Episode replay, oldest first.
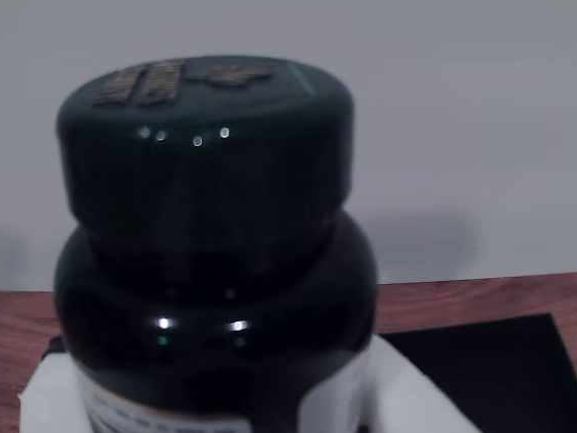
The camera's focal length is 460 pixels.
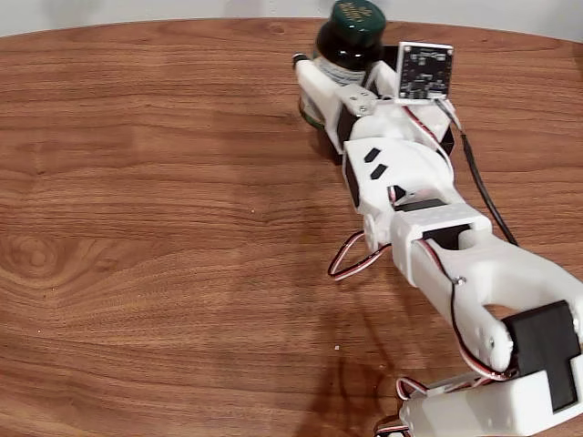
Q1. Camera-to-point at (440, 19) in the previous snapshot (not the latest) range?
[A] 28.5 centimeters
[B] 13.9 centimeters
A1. A

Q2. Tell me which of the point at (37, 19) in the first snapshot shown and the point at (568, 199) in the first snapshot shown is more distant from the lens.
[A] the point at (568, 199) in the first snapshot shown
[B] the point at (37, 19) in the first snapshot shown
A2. A

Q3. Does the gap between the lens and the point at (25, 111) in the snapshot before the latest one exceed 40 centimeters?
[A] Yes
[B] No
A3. B

